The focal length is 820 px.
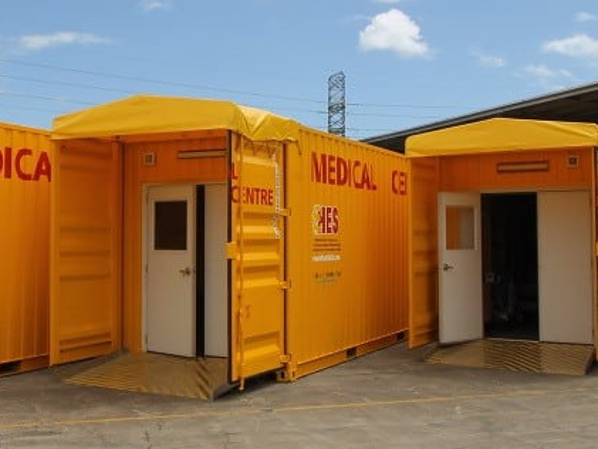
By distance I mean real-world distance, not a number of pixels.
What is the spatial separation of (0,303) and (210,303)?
2.45 meters

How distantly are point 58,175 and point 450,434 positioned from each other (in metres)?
5.09

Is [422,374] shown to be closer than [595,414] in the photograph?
No

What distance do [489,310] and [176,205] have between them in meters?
5.86

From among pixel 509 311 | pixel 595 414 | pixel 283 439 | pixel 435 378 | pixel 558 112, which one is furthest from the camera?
pixel 558 112

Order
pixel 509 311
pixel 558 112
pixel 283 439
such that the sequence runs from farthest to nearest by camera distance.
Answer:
1. pixel 558 112
2. pixel 509 311
3. pixel 283 439

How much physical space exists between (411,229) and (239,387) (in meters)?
3.74

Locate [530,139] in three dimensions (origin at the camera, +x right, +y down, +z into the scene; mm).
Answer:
(2756, -1013, 10112)

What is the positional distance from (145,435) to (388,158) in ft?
22.6

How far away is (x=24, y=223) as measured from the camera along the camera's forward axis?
944cm

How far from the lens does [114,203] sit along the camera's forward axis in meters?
10.1

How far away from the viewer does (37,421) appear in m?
7.19

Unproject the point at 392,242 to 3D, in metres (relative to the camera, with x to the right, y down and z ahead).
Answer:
(1.40, 0.27, 12.65)

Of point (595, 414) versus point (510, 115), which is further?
point (510, 115)

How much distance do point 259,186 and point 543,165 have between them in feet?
14.4

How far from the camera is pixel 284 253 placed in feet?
30.9

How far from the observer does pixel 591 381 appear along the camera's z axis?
9.84 metres

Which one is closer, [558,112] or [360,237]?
[360,237]

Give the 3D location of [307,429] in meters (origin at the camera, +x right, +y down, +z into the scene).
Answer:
(0.06, 1.80, 7.24)

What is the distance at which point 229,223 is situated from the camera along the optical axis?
27.1 ft

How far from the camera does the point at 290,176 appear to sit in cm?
960

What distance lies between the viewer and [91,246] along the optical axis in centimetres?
976

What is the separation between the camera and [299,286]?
9741mm
